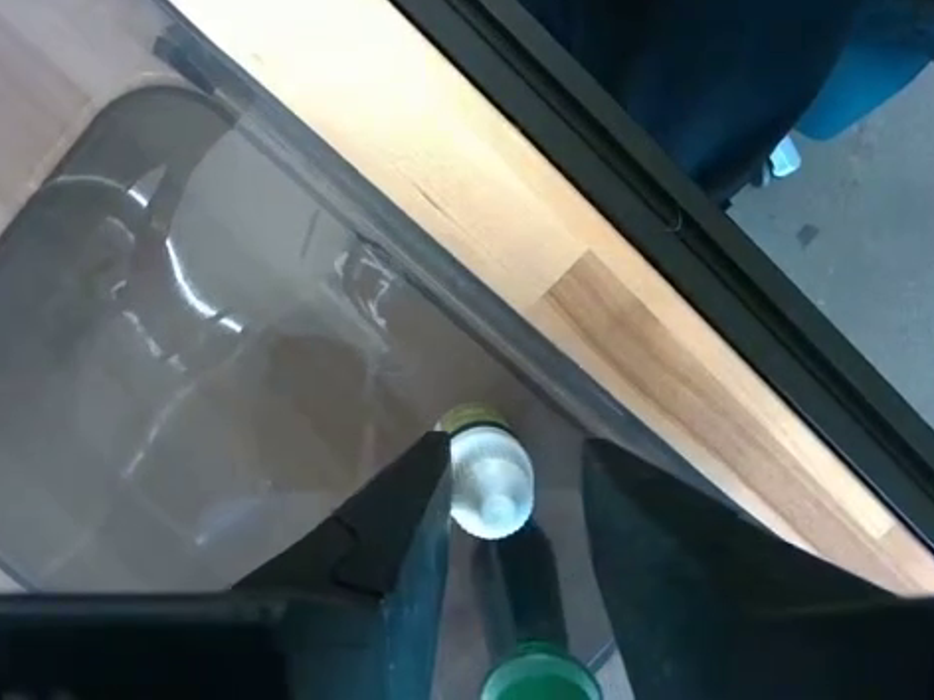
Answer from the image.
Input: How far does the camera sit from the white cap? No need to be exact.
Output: 0.11 m
